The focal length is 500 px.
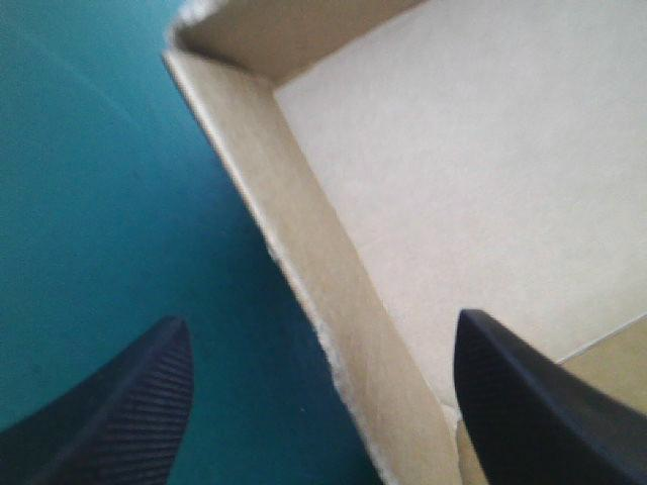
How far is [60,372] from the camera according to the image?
239 mm

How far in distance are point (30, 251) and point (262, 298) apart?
0.107 metres

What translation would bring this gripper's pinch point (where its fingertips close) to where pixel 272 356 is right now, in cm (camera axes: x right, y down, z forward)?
(-2.5, 3.7, 12.6)

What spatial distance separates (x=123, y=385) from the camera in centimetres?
8.5

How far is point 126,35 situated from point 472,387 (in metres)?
0.197

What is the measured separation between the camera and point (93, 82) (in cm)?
22.0

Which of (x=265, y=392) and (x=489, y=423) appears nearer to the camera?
(x=489, y=423)

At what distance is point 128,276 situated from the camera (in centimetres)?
23.5

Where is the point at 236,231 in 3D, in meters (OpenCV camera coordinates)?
(-0.039, 0.007, 0.235)

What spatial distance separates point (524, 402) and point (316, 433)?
0.189 metres

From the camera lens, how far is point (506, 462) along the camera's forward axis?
93mm

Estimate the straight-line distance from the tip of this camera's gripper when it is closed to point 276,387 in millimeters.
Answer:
141

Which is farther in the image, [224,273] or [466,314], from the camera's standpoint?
[224,273]

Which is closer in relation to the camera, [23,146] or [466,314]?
[466,314]

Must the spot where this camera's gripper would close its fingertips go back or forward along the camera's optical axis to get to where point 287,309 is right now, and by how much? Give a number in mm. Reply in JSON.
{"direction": "forward", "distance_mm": 123}

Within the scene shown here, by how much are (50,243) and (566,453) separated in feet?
0.737

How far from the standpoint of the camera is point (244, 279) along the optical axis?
9.40 inches

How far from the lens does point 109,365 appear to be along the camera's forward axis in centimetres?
9.2

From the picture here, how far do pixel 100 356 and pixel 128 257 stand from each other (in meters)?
0.050

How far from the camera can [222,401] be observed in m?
0.247

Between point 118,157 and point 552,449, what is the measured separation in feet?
0.674

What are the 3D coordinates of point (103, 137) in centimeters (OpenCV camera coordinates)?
(-9.6, -3.6, 22.4)

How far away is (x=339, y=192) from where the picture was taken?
0.228 m

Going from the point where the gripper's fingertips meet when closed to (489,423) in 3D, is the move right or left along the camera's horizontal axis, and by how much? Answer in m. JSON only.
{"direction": "right", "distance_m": 0.032}

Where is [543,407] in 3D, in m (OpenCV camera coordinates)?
(0.035, 0.030, 0.078)
